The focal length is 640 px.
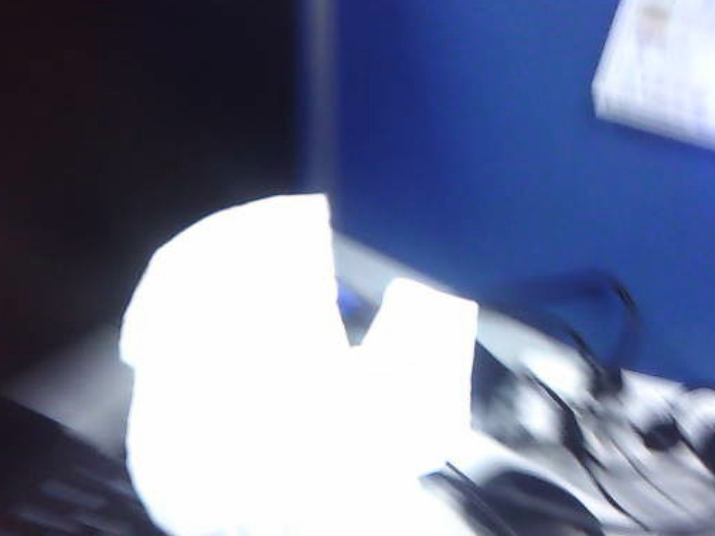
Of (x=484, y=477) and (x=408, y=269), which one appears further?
(x=408, y=269)

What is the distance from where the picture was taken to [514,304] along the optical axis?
640mm

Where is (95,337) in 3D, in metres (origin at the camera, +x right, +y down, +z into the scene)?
(-0.204, 0.055, 0.511)

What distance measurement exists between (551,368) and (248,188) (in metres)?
0.323

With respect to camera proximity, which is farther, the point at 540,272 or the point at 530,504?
the point at 540,272

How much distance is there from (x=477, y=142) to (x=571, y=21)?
0.425 feet

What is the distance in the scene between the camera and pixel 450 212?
62.8 cm

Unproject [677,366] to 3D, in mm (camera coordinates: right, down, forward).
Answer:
(287, 89, 566)

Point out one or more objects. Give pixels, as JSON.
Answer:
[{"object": "white paper ball", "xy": [292, 430]}]

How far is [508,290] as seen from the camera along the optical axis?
636 millimetres

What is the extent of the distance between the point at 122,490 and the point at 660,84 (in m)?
0.449

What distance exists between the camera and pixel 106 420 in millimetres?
460

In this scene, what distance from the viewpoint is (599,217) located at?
21.13 inches

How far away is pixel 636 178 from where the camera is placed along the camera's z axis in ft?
1.643

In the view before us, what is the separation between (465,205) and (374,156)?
107 millimetres

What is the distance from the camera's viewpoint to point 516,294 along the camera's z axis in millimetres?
633

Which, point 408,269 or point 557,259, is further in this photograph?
point 408,269

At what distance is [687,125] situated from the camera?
0.458 m
